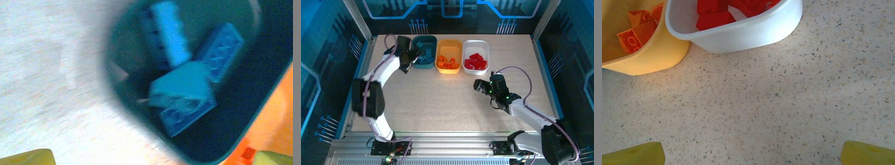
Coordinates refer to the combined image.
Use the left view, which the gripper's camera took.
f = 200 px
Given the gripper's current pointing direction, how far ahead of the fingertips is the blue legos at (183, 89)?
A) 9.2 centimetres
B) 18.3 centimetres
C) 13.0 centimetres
A)
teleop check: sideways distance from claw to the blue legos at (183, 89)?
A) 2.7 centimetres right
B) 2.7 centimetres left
A)
